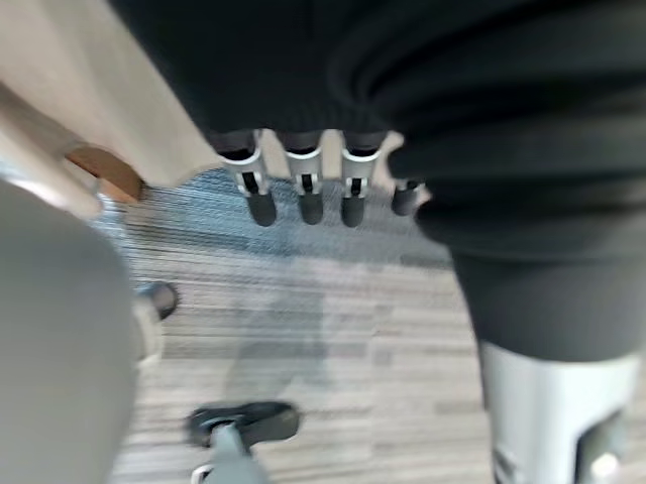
Depth reading at the point at (x=543, y=460)? Reply in plain English.
Answer:
Estimated at 6.9 cm.
Along the viewing direction, how far away is the point at (x=566, y=358)? Reply in plain English.
Answer:
Its depth is about 6.0 cm.
The point at (x=57, y=241) from the point at (x=543, y=460), distance? Reply in plain English.
Answer:
Approximately 17.0 cm.
Taking the point at (x=559, y=431) as the closer one, how much farther is the point at (x=31, y=469)? Reply in plain English.
Answer:
It's 3.2 cm farther away.
What's the z-distance of the point at (x=467, y=221) from the camera? Reply in plain English.
Answer:
Estimated at 6.0 cm.
Distance between the point at (x=31, y=469) and the point at (x=467, y=221) please
Reply in plain English.
Answer:
Estimated: 15.0 cm.
